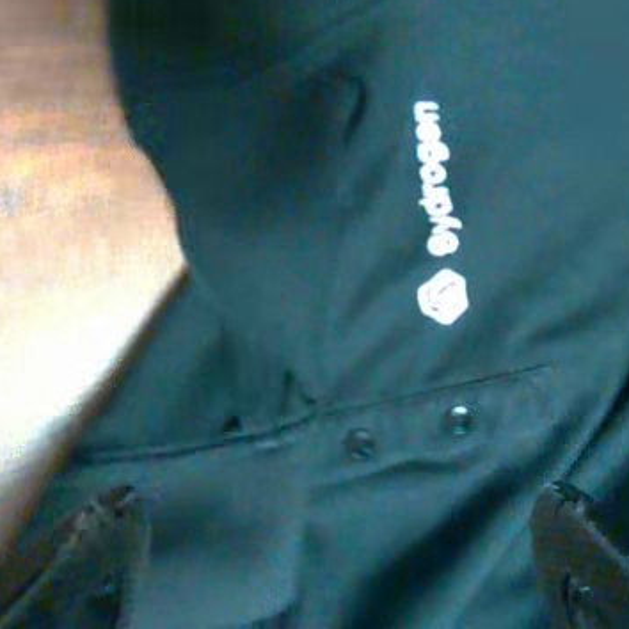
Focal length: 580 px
**Question:** 8.8 cm forward along the gripper axis — would that still leave it short of the shirt at (541, 210)? Reply YES or NO.
**Answer:** YES

**Question:** Vertically, in the tool's frame, how far is it from the tool tip's line to the shirt at (541, 210) in cm?
**Answer:** Up: 0.2 cm

**Question:** I need to line up with the shirt at (541, 210). How far sideways in cm?
**Answer:** Right: 8.5 cm

